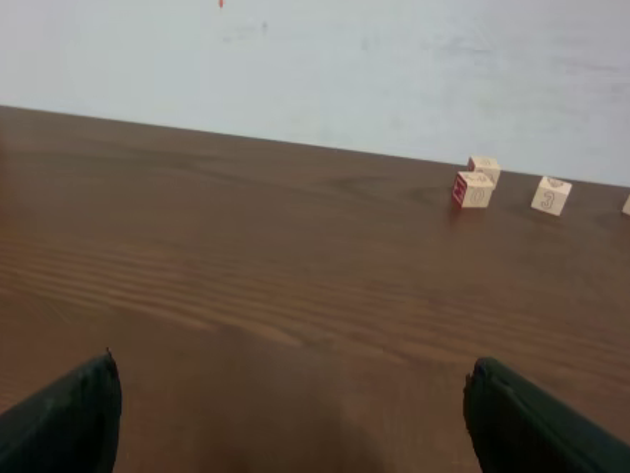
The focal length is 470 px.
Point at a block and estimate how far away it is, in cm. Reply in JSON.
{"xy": [553, 192], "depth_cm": 50.2}
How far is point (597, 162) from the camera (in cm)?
57.5
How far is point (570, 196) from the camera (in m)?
0.552
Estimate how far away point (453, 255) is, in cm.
43.0
